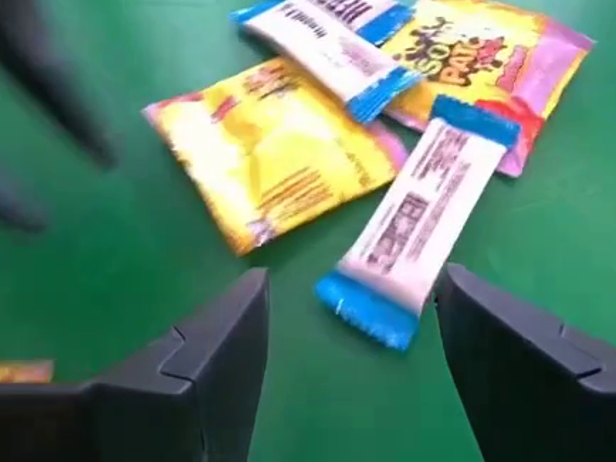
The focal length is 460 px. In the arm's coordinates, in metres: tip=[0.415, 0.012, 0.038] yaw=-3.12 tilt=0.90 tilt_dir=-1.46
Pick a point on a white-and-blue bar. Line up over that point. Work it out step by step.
White-and-blue bar: at (419, 218)
Going straight down, the gripper lands at: (361, 326)
Gap right in the picture: about 0.021 m
Gap up in the picture: about 0.035 m
Picture right, in the arm's axes = (cos(yaw), sin(yaw)) = (cos(-3.12), sin(-3.12)) = (-1.000, -0.022)
Picture up, in the arm's axes = (-sin(yaw), cos(yaw)) = (0.022, -1.000)
Move = gap right * picture right + gap up * picture up = 0.021 * (-1.000, -0.022) + 0.035 * (0.022, -1.000) = (-0.020, -0.035) m
Target = tip + move = (0.415, 0.012) + (-0.020, -0.035) = (0.395, -0.023) m
Length of the move = sqrt((-0.020)^2 + (-0.035)^2) = 0.040 m
Already lined up (within 0.02 m)? 0.040 >= 0.02, so no
